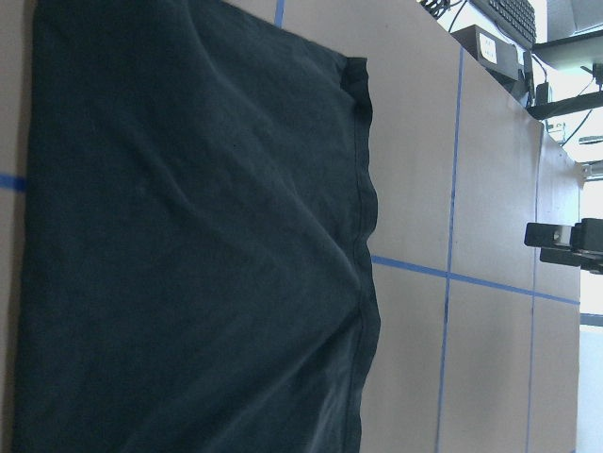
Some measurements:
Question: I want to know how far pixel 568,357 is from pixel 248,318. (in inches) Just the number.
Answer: 43.1

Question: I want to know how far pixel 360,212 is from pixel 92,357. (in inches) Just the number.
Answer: 12.6

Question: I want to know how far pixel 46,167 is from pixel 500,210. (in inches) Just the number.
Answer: 31.2

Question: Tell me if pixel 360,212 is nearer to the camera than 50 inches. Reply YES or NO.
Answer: YES.

